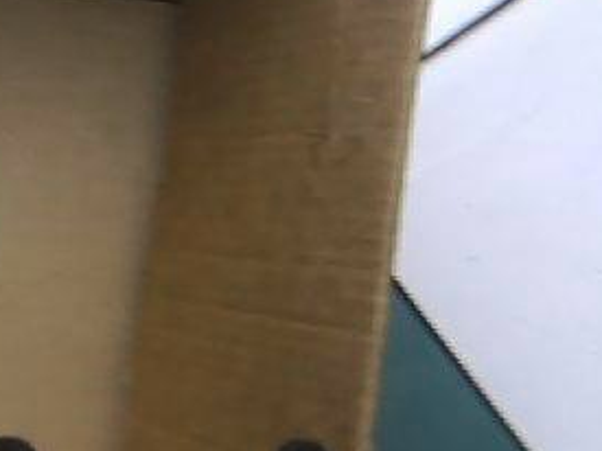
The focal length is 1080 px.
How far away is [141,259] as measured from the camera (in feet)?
1.067

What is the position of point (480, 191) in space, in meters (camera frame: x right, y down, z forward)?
(0.055, -0.011, 0.350)

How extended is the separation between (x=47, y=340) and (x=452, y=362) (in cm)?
12.5

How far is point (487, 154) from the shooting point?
0.351m

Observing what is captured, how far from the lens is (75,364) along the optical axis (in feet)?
1.052

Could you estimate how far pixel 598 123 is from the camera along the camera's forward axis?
0.357 m

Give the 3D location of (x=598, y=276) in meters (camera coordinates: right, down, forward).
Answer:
(0.090, 0.016, 0.353)

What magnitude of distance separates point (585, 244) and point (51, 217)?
16.5 centimetres

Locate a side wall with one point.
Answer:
[285, 263]

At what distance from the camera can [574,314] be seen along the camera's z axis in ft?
1.150

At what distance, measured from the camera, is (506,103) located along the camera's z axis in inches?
13.92

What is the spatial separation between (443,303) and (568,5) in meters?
0.102

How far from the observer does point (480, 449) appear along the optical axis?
0.341 metres

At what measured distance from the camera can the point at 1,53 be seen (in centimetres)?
32.6
